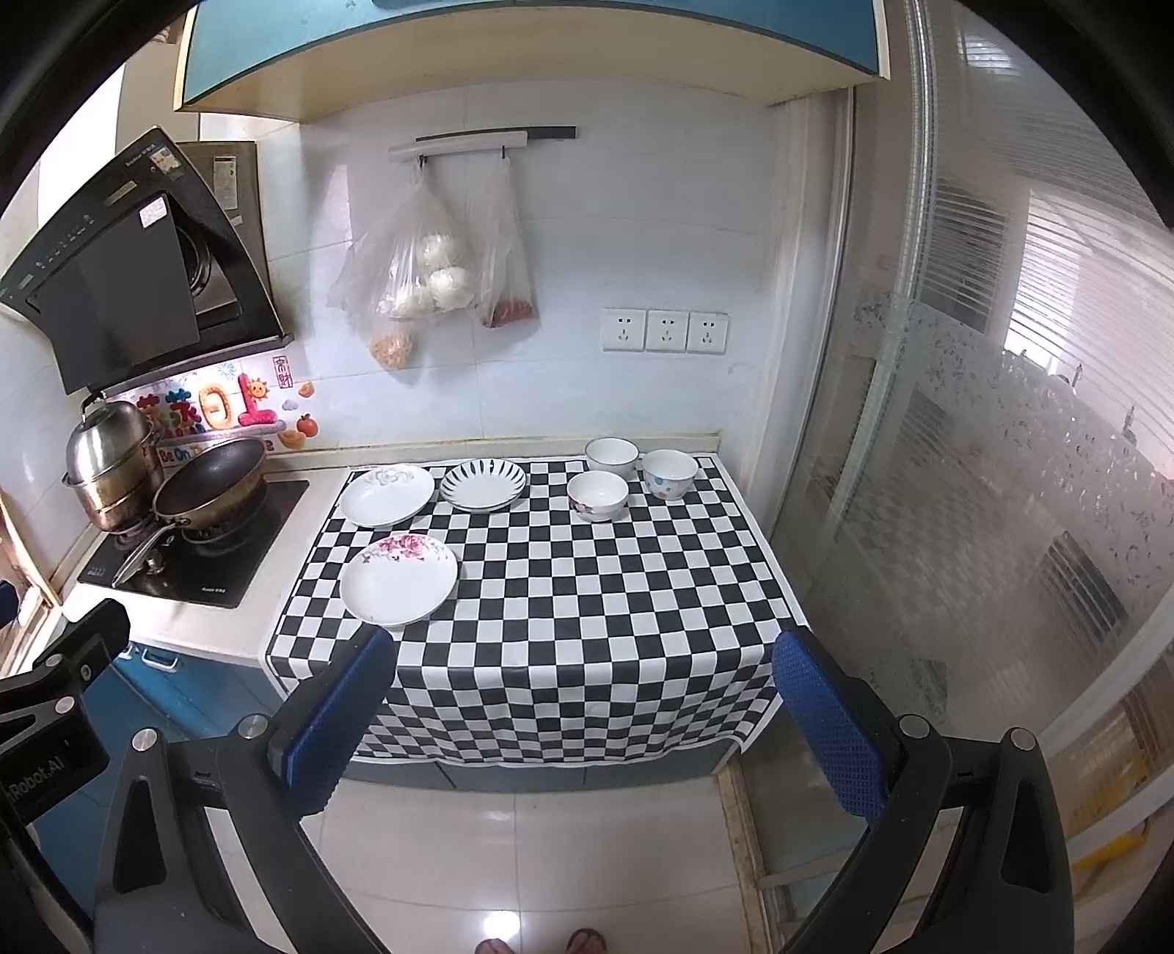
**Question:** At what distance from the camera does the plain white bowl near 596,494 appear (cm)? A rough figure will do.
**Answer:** 85 centimetres

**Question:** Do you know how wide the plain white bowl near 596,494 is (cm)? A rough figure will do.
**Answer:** 11 centimetres

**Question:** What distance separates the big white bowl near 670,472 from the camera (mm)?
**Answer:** 908 millimetres

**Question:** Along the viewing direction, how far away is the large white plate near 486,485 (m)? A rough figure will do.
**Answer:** 0.92 metres

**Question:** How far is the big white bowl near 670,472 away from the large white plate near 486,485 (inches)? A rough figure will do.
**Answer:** 15 inches

